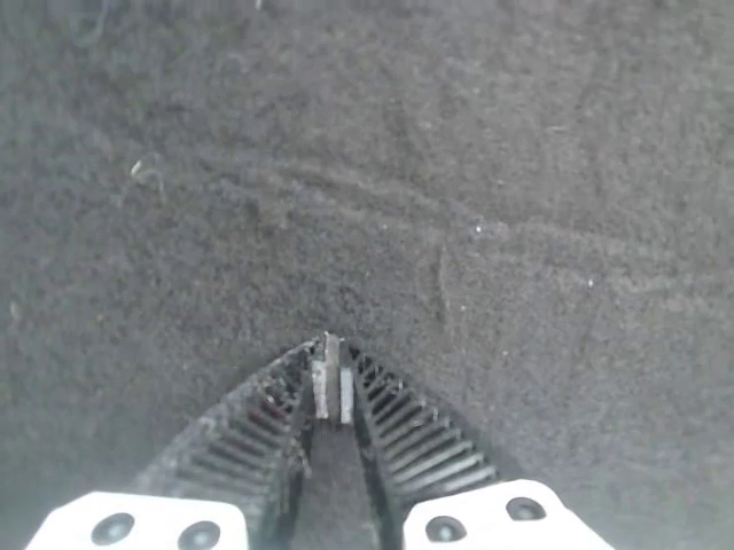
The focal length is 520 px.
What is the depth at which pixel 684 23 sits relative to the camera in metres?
0.118

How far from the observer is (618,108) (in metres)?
0.122

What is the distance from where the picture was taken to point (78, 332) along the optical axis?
136 millimetres

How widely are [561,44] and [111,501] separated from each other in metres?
0.128

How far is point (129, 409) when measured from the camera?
134 mm

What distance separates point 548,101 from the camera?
4.87 inches

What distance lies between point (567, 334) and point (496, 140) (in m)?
0.050

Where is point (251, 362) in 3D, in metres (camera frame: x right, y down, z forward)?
(-0.027, 0.024, 0.130)

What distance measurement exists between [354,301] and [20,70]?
0.105m

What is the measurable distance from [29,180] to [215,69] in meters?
0.056

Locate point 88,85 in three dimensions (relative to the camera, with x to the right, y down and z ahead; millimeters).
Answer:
(-69, -46, 133)

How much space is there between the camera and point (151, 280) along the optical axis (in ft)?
0.436

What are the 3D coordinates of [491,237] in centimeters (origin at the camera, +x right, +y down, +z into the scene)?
(3.2, -0.7, 12.6)

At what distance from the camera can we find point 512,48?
12.4cm

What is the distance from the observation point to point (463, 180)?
0.126 metres

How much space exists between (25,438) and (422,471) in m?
0.114

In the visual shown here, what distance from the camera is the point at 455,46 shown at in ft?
0.410

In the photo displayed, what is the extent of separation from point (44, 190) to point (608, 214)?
5.53 inches
